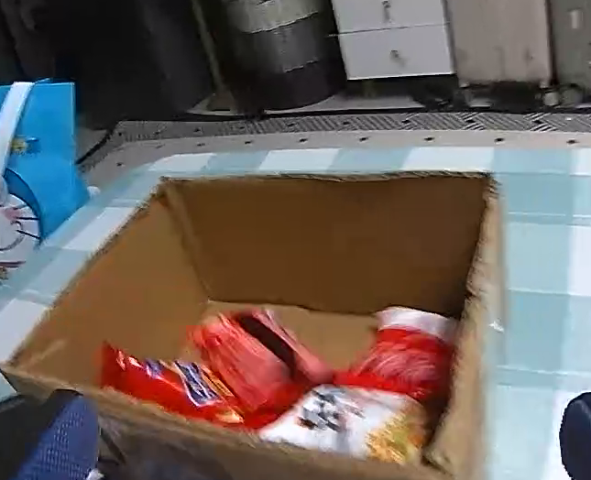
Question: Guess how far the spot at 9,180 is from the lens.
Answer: around 66.4 centimeters

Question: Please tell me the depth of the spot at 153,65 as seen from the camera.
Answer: around 225.1 centimeters

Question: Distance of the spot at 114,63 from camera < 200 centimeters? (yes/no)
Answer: no

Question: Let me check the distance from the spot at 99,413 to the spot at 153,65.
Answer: around 224.4 centimeters

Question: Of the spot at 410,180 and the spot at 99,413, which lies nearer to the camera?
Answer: the spot at 99,413

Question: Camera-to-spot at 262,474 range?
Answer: around 19.4 centimeters

